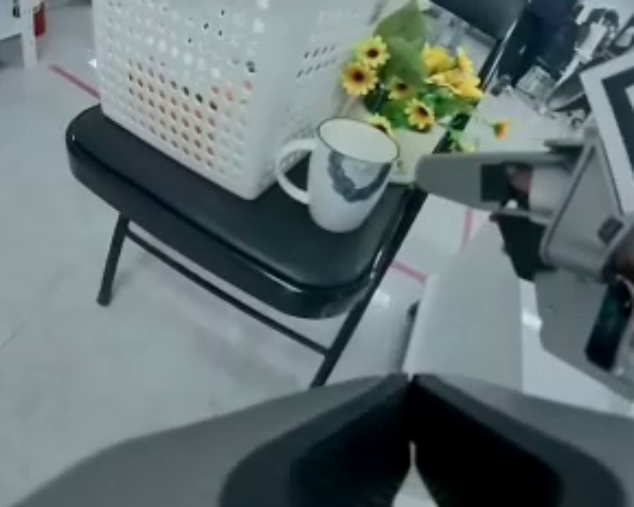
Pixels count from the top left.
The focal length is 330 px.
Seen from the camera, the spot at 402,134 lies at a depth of 14.1 inches.
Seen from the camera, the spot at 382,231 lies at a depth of 14.2 inches.
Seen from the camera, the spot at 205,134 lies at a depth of 11.3 inches.
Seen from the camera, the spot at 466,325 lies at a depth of 17.1 inches.
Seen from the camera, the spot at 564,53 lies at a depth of 90.1 inches.
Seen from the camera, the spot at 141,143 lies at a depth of 13.1 inches.
